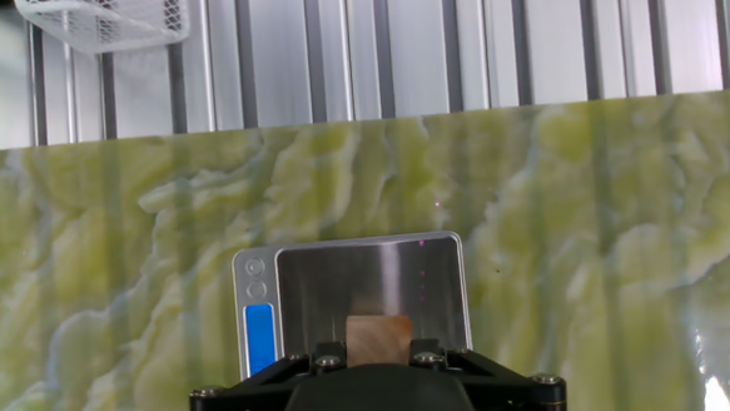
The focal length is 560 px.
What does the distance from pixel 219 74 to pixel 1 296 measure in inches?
6.93

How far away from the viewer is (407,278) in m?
0.31

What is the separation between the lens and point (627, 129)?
0.32 meters

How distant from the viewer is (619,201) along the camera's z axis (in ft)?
1.06

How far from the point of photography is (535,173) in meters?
0.32

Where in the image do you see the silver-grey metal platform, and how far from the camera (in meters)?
(352, 301), 0.307 meters

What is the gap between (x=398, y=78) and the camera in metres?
0.33

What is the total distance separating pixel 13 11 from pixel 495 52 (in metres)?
0.28

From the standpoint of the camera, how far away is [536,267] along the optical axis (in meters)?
0.32

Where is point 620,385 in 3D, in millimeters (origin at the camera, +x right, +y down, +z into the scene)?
(146, 102, 319)

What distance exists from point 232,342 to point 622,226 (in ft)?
0.77

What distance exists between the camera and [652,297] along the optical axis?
321 millimetres

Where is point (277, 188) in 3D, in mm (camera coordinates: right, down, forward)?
(-50, -10, 326)

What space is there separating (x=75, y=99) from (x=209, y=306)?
14.1 cm

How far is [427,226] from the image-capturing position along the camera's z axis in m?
0.32
